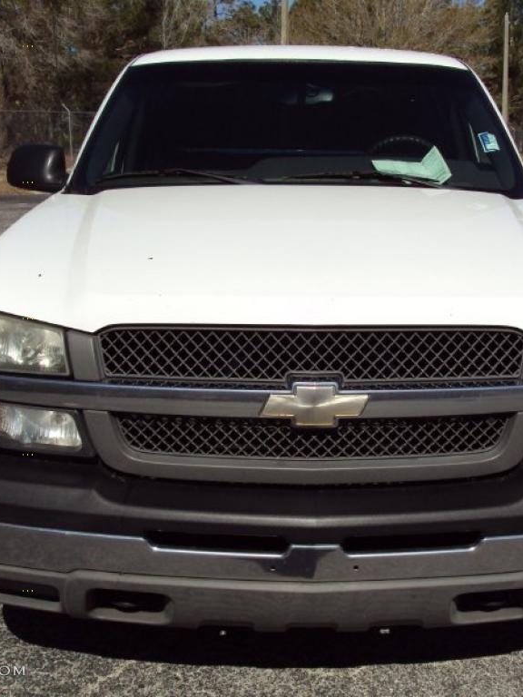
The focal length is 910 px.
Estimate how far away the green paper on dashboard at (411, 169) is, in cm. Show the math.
Edges: (379, 173), (444, 158)
Real size: about 26.7 cm
Apparent size = sqrt((444 - 379)^2 + (173 - 158)^2) = 67 px
Distance = focal length * real size / apparent size = 910 * 26.7 / 67 = 362.6 cm
